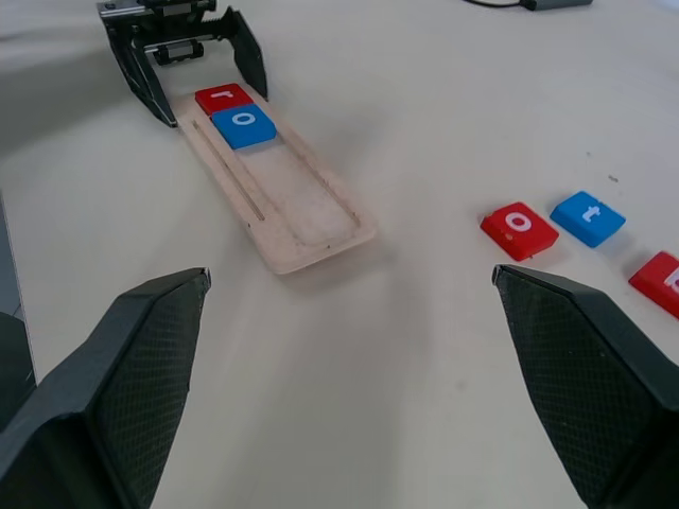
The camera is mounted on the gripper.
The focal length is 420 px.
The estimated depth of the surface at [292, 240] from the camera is 22 cm.
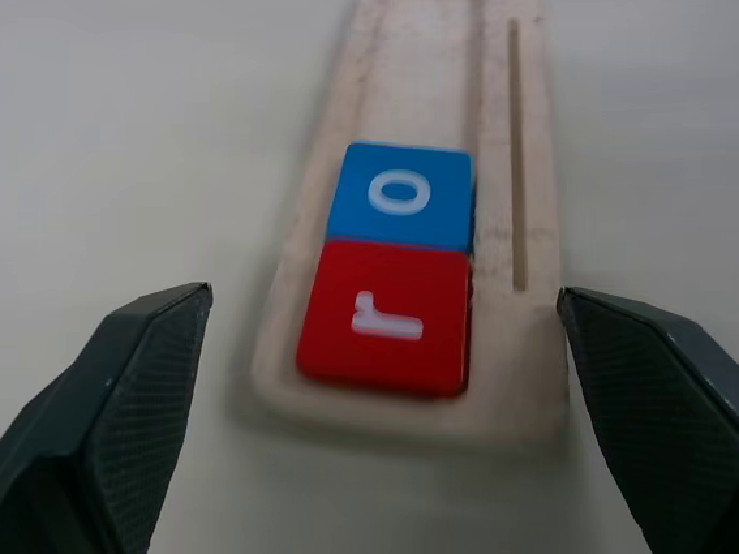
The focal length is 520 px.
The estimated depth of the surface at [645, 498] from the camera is 7 cm.
